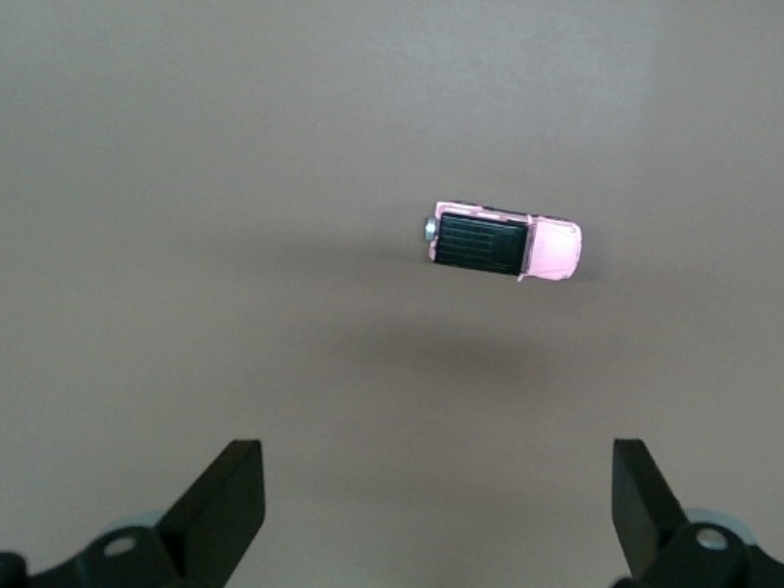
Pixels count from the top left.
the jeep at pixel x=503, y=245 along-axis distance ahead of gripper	313 mm
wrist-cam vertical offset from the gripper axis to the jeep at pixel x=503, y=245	20 mm up
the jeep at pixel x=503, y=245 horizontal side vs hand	Right
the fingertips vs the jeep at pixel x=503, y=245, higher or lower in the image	Lower
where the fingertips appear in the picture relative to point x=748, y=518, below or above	Above
